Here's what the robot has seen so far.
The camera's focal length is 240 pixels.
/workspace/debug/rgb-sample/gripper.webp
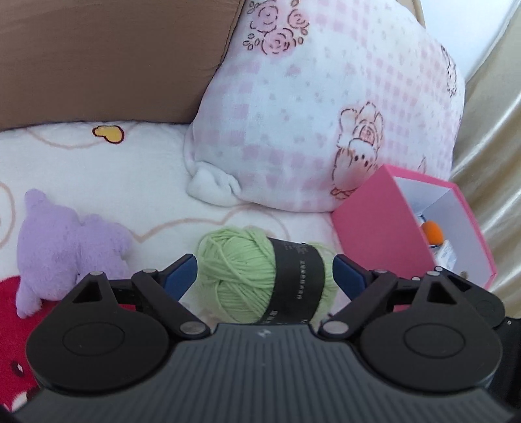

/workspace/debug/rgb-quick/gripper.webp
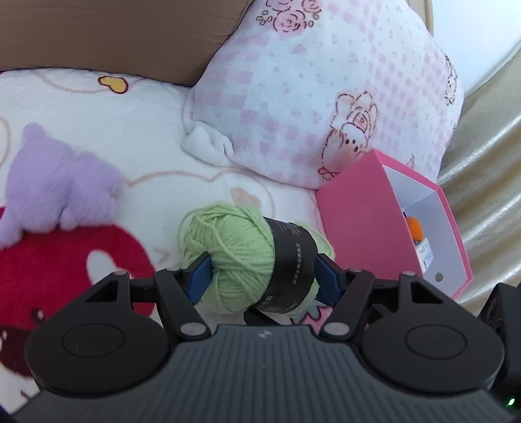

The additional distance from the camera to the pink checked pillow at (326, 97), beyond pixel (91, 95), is 7.1 centimeters.
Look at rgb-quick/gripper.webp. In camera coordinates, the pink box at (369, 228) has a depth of 25.2 centimeters.
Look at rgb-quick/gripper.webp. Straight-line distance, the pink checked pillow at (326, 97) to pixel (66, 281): 31.9 centimeters.
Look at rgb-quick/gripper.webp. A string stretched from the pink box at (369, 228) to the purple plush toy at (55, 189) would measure 29.3 centimeters.
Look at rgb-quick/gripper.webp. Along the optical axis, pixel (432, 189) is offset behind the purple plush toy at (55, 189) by 27.7 centimeters.
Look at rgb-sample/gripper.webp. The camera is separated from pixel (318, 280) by 16.9 centimeters.
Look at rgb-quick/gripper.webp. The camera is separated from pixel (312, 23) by 21.4 centimeters.
